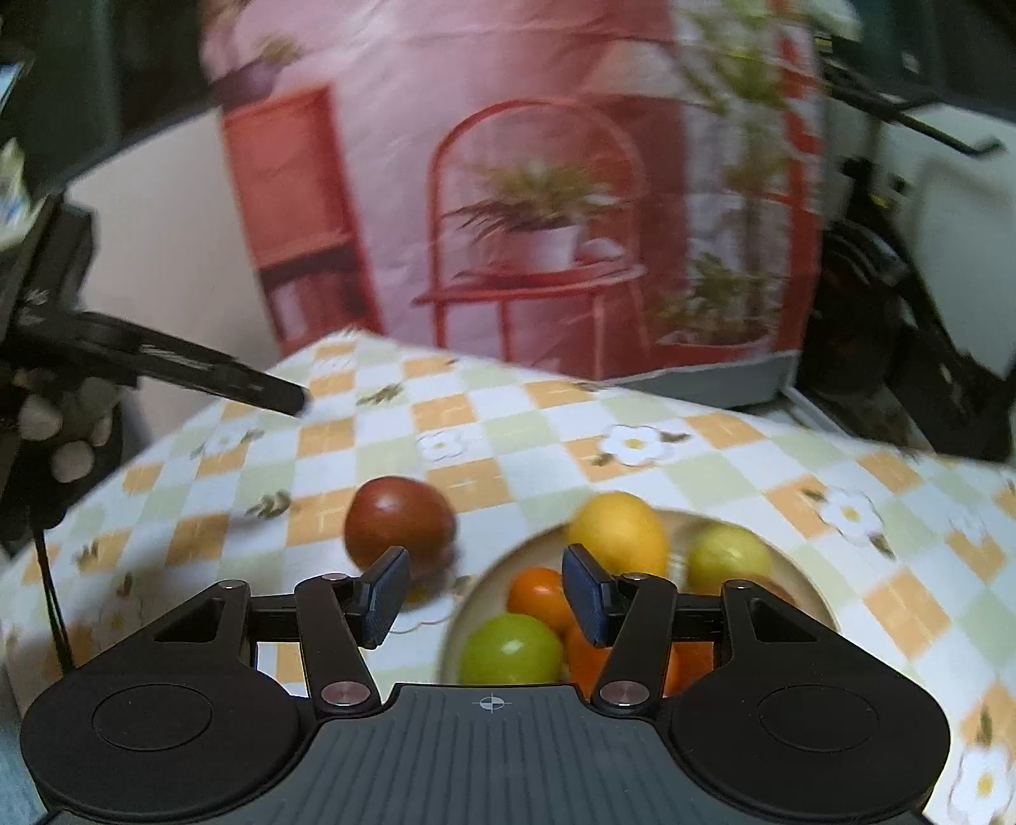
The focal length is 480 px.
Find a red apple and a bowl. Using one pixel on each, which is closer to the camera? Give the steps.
Red apple: at (401, 523), depth ≈ 24.5 cm
Bowl: at (804, 587), depth ≈ 19.8 cm
Depths: 19.8 < 24.5
Closer to the camera: bowl
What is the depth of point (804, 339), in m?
1.069
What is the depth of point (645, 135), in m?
0.717
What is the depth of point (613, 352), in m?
0.973
